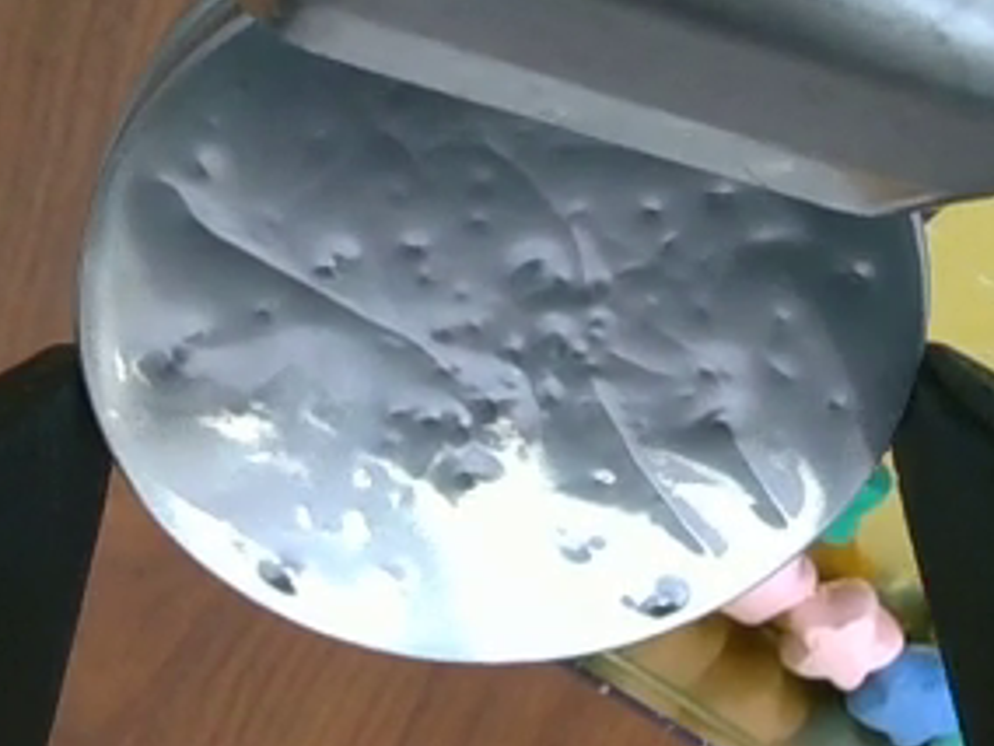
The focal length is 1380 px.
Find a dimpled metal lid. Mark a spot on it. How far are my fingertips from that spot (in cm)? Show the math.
Where the fingertips would meet: at (498, 373), depth ≈ 14.9 cm
Dimpled metal lid: at (488, 387), depth ≈ 13.8 cm
Ahead = object depth - fingertip depth = 13.8 - 14.9 = -1.1 cm
Right of the fingertips ≈ -0.1 cm
Down from the fingertips ≈ 0.0 cm
Straight-line distance = √(ahead² + right² + down²) = √((-1.1)² + (-0.1)² + 0.0²) = 1.1 cm
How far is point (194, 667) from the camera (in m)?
0.29
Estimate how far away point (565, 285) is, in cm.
13.3
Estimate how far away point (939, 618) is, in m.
0.13
